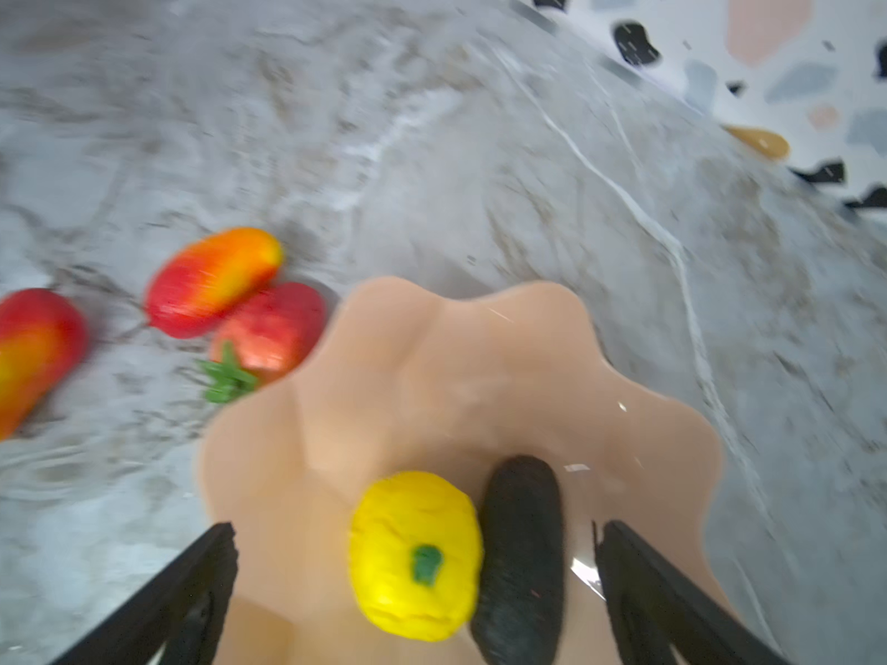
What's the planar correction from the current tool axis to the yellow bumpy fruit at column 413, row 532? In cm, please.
left: 0.3 centimetres and down: 5.9 centimetres
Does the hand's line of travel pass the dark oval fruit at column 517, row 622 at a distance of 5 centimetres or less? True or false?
false
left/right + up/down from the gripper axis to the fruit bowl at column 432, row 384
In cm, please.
right: 0.6 centimetres and down: 3.7 centimetres
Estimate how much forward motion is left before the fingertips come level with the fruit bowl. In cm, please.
12.2 centimetres
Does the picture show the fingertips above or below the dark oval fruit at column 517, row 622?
above
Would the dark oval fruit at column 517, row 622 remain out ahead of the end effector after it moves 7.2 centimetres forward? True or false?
false
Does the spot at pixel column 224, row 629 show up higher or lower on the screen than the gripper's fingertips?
lower
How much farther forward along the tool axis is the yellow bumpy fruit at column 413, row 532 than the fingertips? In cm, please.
4.7 centimetres
